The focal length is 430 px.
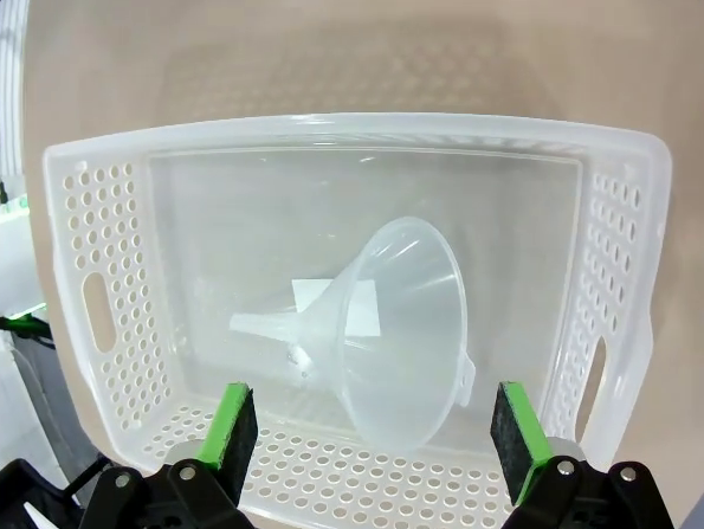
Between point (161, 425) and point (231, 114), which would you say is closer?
point (231, 114)

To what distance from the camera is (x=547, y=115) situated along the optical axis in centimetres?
18.0

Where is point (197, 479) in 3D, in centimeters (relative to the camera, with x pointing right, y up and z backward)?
(-3.6, -5.0, -8.6)

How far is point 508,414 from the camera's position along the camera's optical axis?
0.117 meters

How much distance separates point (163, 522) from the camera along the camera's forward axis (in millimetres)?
85

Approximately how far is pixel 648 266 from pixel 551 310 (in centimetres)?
9.2

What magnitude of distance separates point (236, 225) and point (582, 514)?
228 mm

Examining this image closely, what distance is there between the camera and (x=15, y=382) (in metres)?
1.993

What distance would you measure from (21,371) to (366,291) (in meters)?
2.836

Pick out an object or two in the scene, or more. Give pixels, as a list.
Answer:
- clear plastic funnel (394, 330)

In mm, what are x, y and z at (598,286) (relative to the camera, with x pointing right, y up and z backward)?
(106, -9, -163)

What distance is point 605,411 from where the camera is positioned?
0.141 meters

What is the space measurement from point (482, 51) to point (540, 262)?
0.353ft

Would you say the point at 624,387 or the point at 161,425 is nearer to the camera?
the point at 624,387

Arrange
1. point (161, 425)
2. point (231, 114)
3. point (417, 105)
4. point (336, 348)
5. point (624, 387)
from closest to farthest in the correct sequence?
point (624, 387) < point (417, 105) < point (231, 114) < point (336, 348) < point (161, 425)

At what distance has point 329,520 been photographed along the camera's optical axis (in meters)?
0.211

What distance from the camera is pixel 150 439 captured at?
26.6cm

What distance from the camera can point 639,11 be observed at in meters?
0.146
